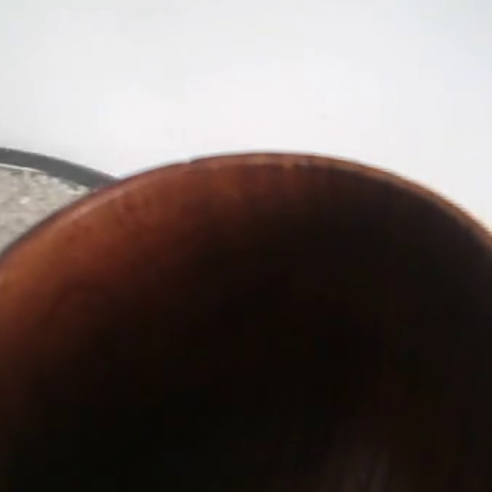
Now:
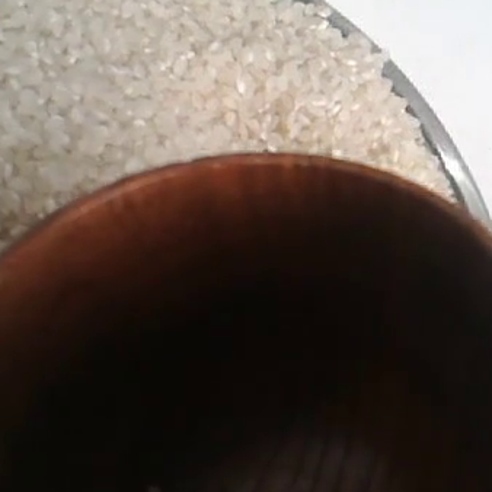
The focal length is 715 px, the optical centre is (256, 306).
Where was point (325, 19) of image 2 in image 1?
hidden
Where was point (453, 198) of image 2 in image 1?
hidden
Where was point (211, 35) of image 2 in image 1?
hidden
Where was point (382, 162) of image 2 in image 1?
hidden
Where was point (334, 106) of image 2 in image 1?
hidden
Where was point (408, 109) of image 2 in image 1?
hidden
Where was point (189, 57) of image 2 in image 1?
hidden
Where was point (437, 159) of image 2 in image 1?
hidden
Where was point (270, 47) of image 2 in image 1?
hidden
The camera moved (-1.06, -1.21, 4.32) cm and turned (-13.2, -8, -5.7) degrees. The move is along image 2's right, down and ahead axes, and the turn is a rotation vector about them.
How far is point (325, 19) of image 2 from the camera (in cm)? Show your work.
Same point in image 1: hidden, so can't triangulate
Estimated depth ≈ 20.3 cm
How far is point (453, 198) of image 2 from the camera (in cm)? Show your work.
Same point in image 1: hidden, so can't triangulate
Estimated depth ≈ 20.3 cm
